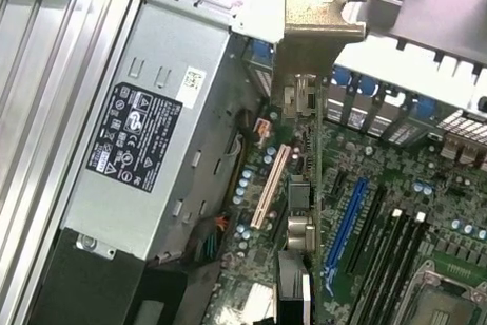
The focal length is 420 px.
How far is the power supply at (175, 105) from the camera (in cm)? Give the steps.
Actual size ~ 17.5 cm
Opposite edges: (123, 250), (213, 3)
Apparent size = sqrt((213 - 123)**2 + (250 - 3)**2) = 263 px
Distance from the camera = focal length * actual size / apparent size = 420 * 17.5 / 263 = 27.9 cm
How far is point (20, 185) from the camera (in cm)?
46.6
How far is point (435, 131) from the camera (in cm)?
36.7
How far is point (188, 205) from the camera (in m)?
0.323
